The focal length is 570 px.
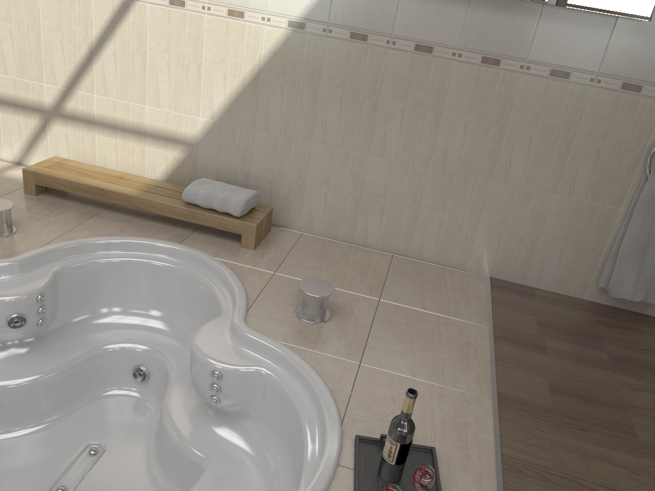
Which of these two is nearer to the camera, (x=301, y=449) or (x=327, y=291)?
(x=301, y=449)

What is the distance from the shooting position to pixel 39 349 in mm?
2471

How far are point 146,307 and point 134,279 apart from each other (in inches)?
6.3

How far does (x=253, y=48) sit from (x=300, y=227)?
37.1 inches

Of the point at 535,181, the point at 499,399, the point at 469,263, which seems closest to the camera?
the point at 499,399

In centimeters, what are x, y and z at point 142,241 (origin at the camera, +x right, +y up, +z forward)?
(-87, 2, 268)

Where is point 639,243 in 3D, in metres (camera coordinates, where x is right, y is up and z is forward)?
(1.44, 0.01, 2.62)

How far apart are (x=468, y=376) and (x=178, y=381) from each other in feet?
4.01

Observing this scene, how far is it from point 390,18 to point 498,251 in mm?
1245

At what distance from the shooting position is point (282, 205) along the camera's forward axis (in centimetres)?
305

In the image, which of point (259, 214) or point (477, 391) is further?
point (259, 214)

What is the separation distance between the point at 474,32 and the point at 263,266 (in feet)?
4.64

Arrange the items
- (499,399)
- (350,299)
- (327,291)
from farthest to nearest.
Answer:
(350,299)
(327,291)
(499,399)

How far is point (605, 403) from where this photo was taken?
2.13 meters

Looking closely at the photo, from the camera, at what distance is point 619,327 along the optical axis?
2673mm

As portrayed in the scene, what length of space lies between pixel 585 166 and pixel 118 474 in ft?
7.96

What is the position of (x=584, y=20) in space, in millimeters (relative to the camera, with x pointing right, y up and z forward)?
(1081, 949, 2387)

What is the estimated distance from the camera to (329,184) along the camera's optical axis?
2.94 metres

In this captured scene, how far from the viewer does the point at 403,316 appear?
2.46 metres

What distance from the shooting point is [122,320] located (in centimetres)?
273

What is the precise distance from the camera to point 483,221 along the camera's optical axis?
2830mm

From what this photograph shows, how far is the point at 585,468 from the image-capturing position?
71.2 inches
